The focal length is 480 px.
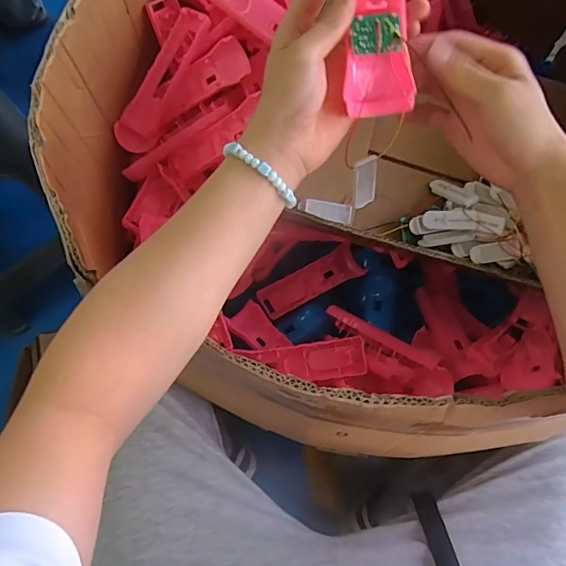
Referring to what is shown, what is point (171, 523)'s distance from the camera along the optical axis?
471 mm

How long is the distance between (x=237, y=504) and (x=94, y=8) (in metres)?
0.53

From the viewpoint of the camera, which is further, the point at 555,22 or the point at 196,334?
the point at 555,22

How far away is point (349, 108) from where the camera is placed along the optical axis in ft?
1.15

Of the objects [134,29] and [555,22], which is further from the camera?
[555,22]

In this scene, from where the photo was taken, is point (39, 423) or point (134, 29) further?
point (134, 29)

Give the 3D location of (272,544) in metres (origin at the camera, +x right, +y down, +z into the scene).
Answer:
(-0.010, 0.263, 0.477)

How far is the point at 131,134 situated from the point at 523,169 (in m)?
0.44

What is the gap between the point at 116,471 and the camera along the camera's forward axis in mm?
485

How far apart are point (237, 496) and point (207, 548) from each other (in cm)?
5.9

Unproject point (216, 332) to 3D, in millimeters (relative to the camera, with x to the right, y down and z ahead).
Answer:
(-76, 57, 543)

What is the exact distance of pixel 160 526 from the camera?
465 millimetres

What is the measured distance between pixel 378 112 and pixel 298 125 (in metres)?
0.07

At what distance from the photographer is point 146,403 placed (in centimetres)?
31.8

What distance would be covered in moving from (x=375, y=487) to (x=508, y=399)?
0.70 meters

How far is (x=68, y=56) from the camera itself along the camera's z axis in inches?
18.17

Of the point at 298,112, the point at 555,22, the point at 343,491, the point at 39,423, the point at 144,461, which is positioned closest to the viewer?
the point at 39,423

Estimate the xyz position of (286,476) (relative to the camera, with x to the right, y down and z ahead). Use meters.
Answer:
(0.007, 0.410, 1.006)

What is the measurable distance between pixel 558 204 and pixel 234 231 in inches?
8.82

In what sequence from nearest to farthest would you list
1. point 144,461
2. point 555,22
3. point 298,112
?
1. point 298,112
2. point 144,461
3. point 555,22

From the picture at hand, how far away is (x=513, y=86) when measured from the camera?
325mm

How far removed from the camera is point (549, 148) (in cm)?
32.9

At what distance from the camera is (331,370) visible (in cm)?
52.3
